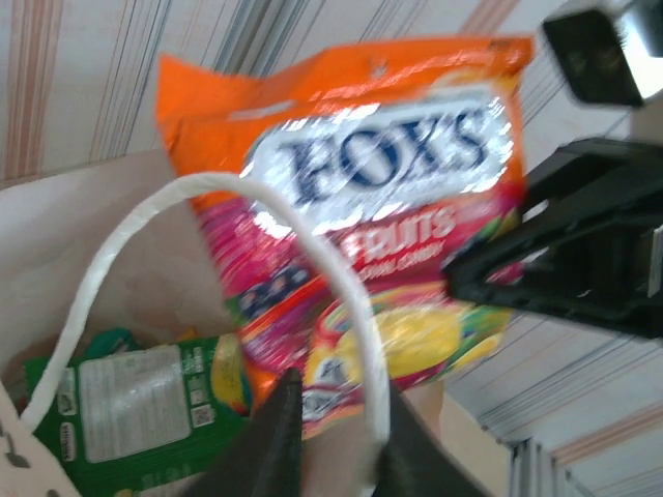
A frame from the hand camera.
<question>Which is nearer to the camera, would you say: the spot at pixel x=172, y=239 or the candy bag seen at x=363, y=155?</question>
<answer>candy bag seen at x=363, y=155</answer>
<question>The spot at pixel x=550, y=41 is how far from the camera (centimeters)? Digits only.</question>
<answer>16.0</answer>
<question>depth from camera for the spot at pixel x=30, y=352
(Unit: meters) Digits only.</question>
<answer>0.234</answer>
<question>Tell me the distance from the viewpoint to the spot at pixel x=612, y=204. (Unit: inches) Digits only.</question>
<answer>5.4</answer>
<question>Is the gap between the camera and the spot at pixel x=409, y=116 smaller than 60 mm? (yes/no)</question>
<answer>No.</answer>
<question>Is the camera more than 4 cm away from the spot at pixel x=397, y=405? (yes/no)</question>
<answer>Yes.</answer>
